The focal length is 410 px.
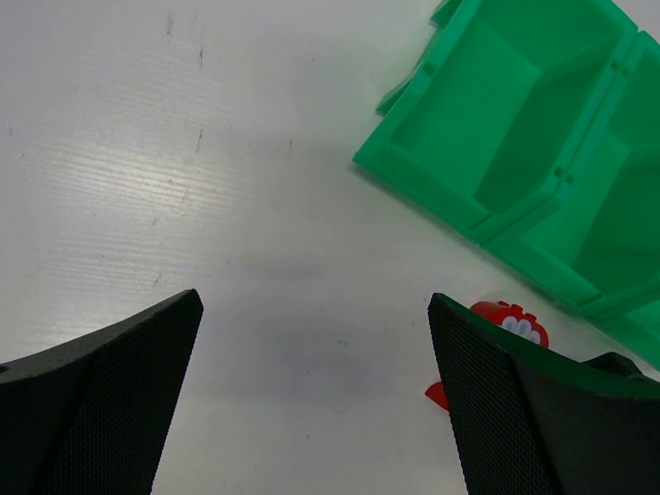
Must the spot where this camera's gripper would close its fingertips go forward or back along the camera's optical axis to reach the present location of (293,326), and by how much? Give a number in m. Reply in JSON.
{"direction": "forward", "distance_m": 0.157}

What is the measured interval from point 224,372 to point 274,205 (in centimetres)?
12.8

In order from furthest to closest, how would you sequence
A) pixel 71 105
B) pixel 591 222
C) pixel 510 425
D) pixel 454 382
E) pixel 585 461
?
pixel 591 222
pixel 71 105
pixel 454 382
pixel 510 425
pixel 585 461

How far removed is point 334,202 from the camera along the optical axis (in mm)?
310

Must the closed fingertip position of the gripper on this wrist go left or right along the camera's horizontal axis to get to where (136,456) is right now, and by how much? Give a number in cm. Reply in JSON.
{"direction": "left", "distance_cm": 4.4}

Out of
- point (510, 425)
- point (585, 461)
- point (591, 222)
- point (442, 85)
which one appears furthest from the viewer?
point (591, 222)

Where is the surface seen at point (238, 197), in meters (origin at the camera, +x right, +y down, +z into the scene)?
(-0.065, -0.038, 0.292)

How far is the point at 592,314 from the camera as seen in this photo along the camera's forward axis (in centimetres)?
33.3

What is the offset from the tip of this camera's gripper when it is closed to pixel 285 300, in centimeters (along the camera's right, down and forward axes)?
(-2.7, 2.0, 15.4)

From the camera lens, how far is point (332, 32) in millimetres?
304

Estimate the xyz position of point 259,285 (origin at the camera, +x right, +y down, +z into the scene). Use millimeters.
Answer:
(-51, 26, 298)

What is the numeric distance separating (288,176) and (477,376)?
22.7 centimetres

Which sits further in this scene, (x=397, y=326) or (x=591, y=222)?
(x=591, y=222)

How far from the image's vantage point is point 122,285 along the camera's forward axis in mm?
275

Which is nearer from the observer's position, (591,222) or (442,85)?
(442,85)

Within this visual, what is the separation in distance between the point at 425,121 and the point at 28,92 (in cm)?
27.9

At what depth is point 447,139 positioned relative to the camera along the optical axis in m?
0.33

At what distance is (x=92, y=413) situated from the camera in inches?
3.31

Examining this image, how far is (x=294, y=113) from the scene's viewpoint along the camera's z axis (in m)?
0.30

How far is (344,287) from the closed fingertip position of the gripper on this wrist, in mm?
167

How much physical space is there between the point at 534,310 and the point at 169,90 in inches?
13.73

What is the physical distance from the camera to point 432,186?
0.942 ft

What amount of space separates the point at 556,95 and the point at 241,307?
0.29 metres

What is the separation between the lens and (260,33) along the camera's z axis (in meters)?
0.29

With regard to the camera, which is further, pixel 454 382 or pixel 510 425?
pixel 454 382

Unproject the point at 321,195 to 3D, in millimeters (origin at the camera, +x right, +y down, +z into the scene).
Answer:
(-6, -41, 307)

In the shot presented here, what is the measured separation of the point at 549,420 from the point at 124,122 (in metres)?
0.29
